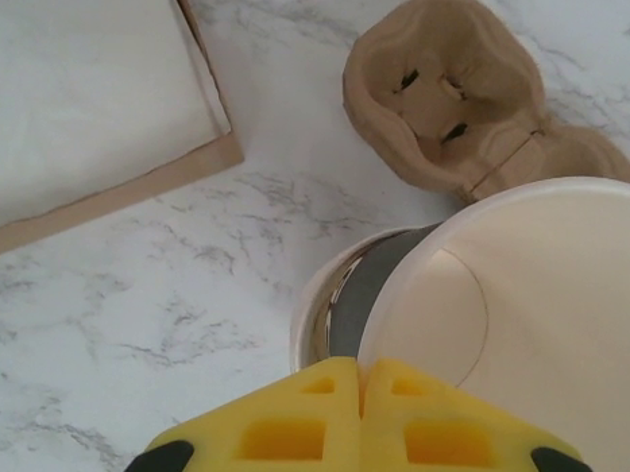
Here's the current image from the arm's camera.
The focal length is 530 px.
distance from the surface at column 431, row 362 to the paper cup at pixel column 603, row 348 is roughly 2 inches
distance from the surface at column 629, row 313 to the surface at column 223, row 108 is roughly 10 inches
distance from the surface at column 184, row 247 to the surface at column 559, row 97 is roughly 11 inches
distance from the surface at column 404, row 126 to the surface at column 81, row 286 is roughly 8 inches
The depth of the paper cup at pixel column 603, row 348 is 5 inches.
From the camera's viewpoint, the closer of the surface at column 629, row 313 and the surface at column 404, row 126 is the surface at column 629, row 313.
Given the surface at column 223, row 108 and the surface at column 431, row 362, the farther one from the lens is the surface at column 223, row 108.
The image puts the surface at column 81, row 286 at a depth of 13 inches.
